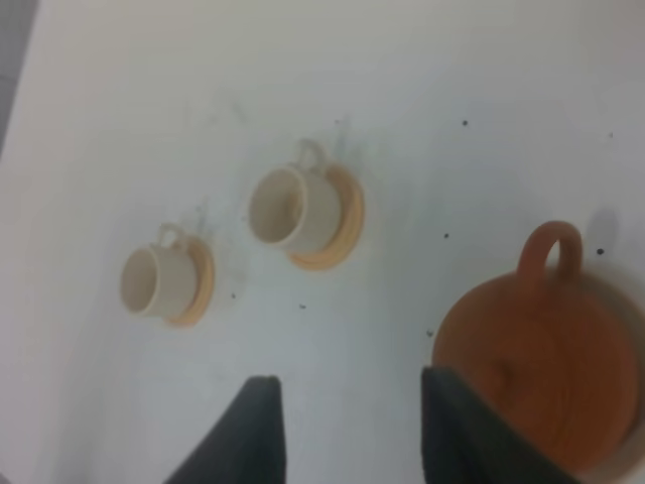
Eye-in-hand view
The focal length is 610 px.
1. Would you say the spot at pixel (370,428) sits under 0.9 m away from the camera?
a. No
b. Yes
b
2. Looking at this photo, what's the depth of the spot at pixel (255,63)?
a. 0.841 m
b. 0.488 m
b
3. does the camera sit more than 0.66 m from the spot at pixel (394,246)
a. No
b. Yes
a
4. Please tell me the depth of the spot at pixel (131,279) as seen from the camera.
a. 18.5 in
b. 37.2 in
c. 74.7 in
a
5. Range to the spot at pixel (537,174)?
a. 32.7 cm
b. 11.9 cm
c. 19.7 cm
a
